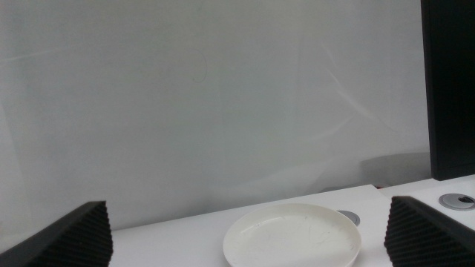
| fingertip-to-scratched white bowl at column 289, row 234 displacement (millimetres; positive means right and down and forward) | [72, 239, 319] |
